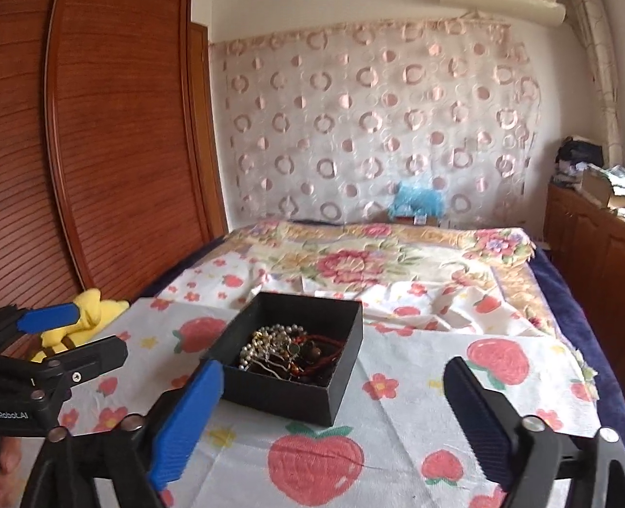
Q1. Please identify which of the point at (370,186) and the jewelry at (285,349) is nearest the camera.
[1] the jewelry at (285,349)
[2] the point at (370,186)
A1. [1]

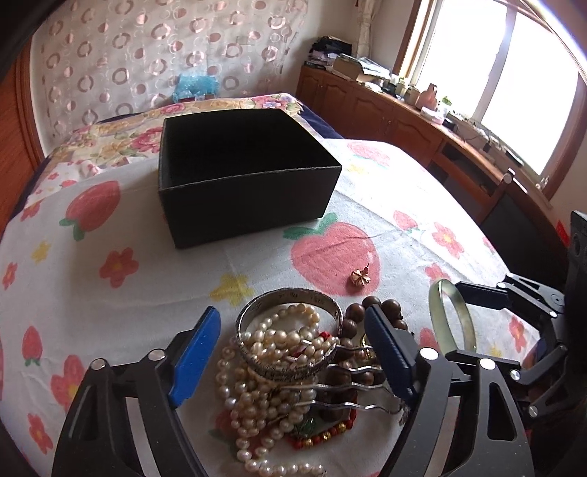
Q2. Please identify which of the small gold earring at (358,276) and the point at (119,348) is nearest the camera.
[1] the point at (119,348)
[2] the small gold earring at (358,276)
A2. [1]

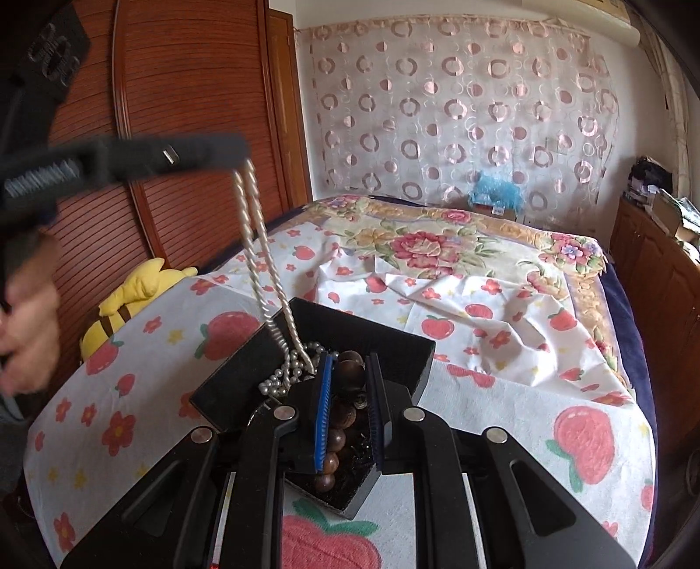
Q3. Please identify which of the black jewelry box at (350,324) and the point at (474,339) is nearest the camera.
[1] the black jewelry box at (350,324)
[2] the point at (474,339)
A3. [1]

